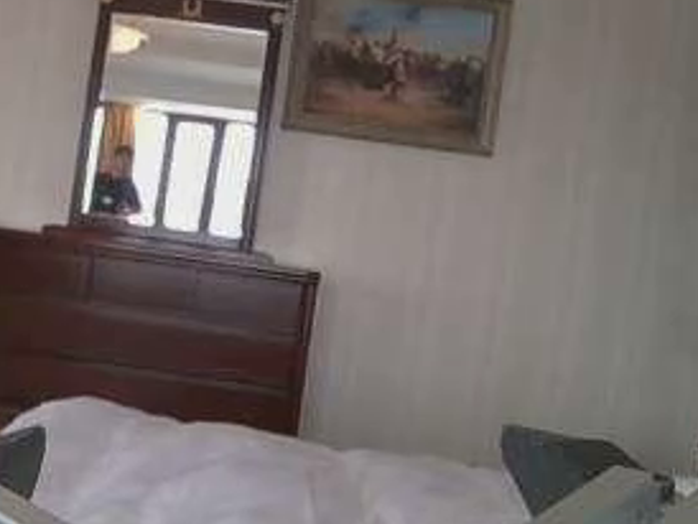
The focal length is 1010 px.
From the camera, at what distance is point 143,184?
3.720m

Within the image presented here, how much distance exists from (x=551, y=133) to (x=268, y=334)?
138.0cm

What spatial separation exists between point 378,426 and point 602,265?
104.0 centimetres

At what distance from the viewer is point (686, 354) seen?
13.077ft

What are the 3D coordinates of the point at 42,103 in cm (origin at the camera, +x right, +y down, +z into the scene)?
(-116.4, -60.5, 368.8)

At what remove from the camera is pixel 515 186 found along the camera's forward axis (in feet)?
12.795

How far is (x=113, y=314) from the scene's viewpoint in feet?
10.763

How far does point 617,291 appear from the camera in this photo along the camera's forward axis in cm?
395.3

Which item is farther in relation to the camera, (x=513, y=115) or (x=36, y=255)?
(x=513, y=115)

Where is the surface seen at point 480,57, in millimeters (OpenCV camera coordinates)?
(487, -778, 3861)

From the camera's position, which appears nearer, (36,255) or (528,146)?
(36,255)

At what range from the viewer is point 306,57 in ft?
12.416

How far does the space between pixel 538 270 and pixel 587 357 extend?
1.224 feet

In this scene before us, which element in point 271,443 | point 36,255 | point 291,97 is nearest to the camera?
point 271,443

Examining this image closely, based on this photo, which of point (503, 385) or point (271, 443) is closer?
point (271, 443)

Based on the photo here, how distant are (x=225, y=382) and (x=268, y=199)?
800 mm

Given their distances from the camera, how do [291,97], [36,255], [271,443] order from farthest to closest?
[291,97], [36,255], [271,443]

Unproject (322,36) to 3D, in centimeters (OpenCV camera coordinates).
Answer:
(-10.5, -85.4, 378.8)

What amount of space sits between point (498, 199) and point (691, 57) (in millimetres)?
914

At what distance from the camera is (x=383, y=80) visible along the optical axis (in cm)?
382.2

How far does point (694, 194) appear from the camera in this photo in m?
3.975

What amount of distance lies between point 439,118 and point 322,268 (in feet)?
2.362

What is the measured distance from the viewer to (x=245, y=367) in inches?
131.21
